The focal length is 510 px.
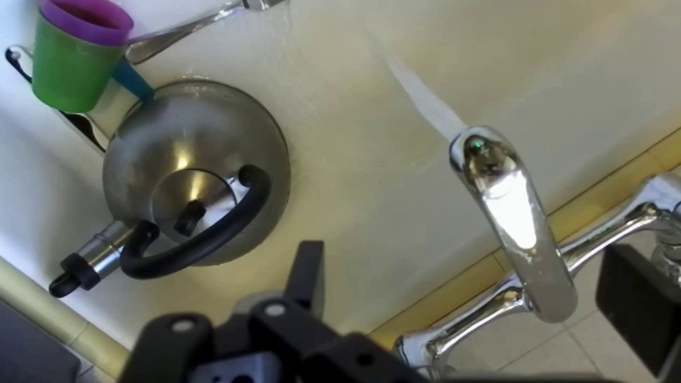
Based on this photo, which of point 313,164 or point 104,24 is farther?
point 313,164

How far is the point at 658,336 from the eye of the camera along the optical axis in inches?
4.89

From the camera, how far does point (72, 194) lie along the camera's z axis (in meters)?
0.55

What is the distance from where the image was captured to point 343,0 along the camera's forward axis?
0.55m

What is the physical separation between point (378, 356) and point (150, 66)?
0.54 m

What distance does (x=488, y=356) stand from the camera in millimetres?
445

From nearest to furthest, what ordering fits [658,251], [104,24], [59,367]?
[658,251]
[59,367]
[104,24]

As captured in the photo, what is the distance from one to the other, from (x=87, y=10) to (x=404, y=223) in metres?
0.39

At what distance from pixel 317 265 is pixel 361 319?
43.3 cm

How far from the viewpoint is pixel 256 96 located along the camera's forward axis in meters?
0.58

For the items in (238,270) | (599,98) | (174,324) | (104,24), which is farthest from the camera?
(238,270)

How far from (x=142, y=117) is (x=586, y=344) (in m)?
0.45

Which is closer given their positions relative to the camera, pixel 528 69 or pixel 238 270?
pixel 528 69

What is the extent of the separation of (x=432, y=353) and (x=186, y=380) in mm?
288

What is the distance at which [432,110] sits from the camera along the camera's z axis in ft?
1.98

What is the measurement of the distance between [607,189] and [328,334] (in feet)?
1.57

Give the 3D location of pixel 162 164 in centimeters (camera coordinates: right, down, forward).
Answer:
(-16.3, -2.5, 48.3)

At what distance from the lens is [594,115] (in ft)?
1.77

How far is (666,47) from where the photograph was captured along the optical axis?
54.2 cm

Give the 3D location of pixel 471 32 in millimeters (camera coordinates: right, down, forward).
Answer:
(147, -178, 574)

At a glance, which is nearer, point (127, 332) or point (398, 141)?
point (127, 332)

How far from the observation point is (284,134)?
600 mm

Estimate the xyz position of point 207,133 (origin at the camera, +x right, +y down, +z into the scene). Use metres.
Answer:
(-0.127, -0.056, 0.501)
